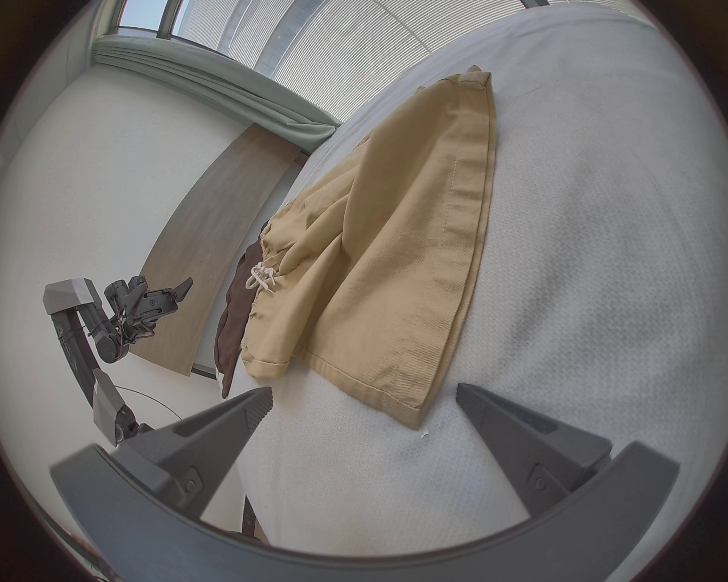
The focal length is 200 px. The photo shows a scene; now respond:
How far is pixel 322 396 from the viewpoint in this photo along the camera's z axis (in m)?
0.132

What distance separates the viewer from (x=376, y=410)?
9.6cm

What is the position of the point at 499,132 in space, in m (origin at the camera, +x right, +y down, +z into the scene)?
(0.096, -0.113, 0.097)

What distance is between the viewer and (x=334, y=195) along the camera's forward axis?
7.81 inches

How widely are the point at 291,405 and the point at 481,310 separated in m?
0.171

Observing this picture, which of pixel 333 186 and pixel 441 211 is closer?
pixel 441 211

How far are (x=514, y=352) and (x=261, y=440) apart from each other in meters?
0.256

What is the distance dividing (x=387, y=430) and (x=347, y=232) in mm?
145

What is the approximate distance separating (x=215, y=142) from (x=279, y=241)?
1.224 metres

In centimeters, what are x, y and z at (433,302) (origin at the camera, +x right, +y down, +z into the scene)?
(3.6, 0.5, 9.7)

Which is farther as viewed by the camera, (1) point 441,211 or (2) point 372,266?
(2) point 372,266

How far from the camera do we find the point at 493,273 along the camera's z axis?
7.8 centimetres

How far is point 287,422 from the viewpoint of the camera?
6.06 inches

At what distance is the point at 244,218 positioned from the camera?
2.989 feet

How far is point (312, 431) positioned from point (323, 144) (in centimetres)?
125.4

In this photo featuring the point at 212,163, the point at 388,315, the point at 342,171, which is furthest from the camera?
the point at 212,163

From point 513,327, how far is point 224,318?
632 mm

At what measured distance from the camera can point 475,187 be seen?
97 mm

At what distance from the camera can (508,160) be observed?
8.7 centimetres

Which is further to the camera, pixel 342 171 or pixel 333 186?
pixel 342 171

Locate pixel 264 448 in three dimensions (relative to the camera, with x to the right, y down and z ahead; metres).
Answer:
(-0.109, 0.172, 0.167)

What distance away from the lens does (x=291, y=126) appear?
0.922 m

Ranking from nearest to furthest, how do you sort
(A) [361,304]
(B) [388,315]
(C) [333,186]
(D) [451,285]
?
(D) [451,285] < (B) [388,315] < (A) [361,304] < (C) [333,186]
